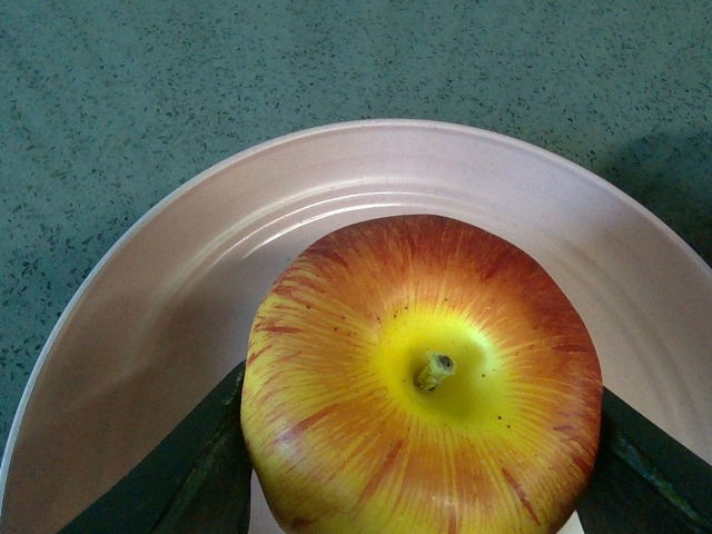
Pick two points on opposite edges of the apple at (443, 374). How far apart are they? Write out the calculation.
Actual size ≈ 6.1 cm
Edges: (246, 374), (600, 374)
Size in pixels = 600 - 246 = 354 px
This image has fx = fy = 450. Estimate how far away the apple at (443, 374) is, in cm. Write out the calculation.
Distance from the camera = focal length × actual size / size in pixels = 450 × 6.1 / 354 = 7.8 cm
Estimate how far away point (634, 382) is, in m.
0.14
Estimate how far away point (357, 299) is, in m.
0.08
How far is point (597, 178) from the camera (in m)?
0.14
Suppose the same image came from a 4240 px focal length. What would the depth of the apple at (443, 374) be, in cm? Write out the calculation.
Distance from the camera = focal length × actual size / size in pixels = 4240 × 6.1 / 354 = 73.1 cm
